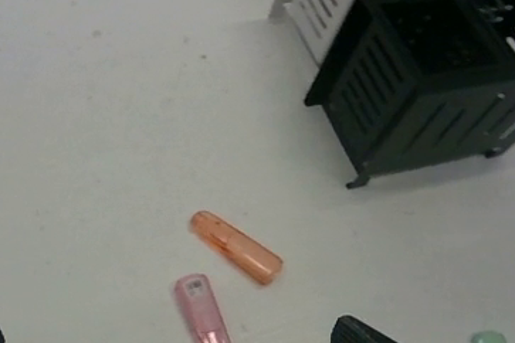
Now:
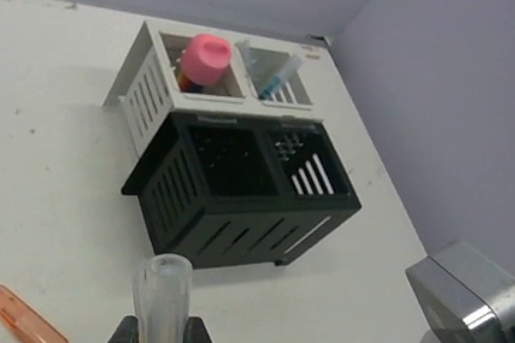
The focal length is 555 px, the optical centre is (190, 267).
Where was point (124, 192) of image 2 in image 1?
[307, 102]
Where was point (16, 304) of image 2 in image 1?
[223, 227]
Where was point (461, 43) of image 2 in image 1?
out of view
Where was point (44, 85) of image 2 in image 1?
[206, 9]
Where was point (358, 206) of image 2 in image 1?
out of view
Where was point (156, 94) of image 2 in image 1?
out of view
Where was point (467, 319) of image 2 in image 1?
out of view
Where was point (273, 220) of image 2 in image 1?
[493, 95]
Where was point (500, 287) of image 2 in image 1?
out of view
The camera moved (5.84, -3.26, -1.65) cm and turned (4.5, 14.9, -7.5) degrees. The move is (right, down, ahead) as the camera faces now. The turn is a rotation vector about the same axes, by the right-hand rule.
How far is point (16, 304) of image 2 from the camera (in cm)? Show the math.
In image 1: (223, 227)
Lens distortion: small
Corrected for the turn = (223, 227) rotated by (-4.5, -14.9, 7.5) degrees = (80, 266)
Shift in x = 80 - 16 = 64 px
Pixels from centre = 80 - 190 = -110 px
Depth = (focal length × move right - pixels from centre × move ahead) / shift = (555 × 5.84 - (-110) × (-1.65)) / 64 = (3241.2 - 181.5) / 64 = 3059.7 / 64 = 47.8 cm
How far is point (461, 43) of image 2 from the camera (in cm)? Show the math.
In image 1: out of view, so can't triangulate
Depth ≈ 78.5 cm
